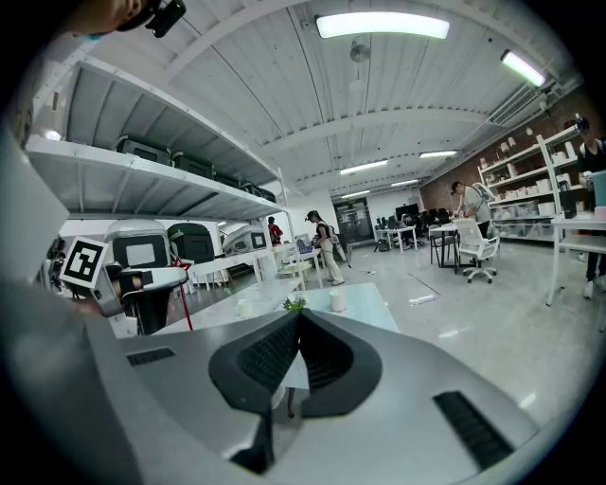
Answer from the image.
Does the spot at (356, 313) lie farther from the camera than the spot at (267, 278)? (yes/no)
=> no
what depth is the spot at (418, 209) at
=> The distance between the lens and the spot at (418, 209) is 445.3 cm.
How far off is the spot at (242, 200) from whoever took this picture?
=> The spot at (242, 200) appears at a camera distance of 102.2 cm.
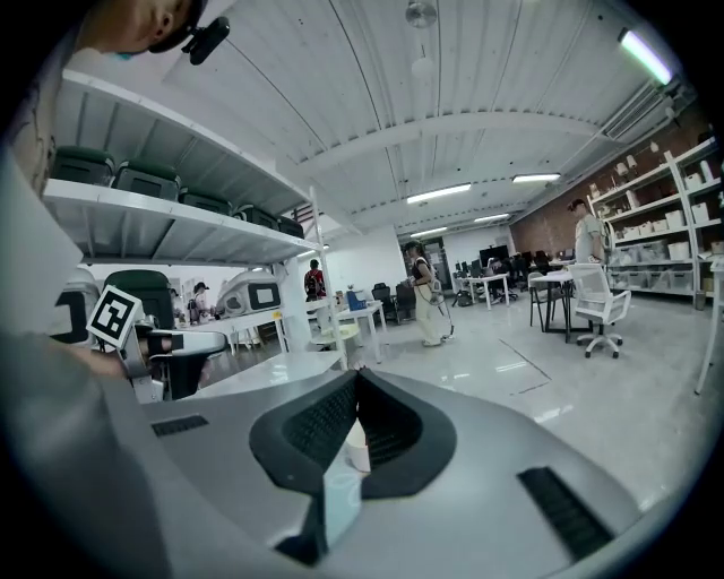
Does the spot at (354, 166) lie farther from the camera than the spot at (325, 232)? (yes/no)
=> no
what depth is the spot at (484, 244) at
=> The distance between the lens and the spot at (484, 244) is 418.9 cm.
How far off is the spot at (354, 265) from whoever took this picture?
=> The spot at (354, 265) appears at a camera distance of 489.1 cm.
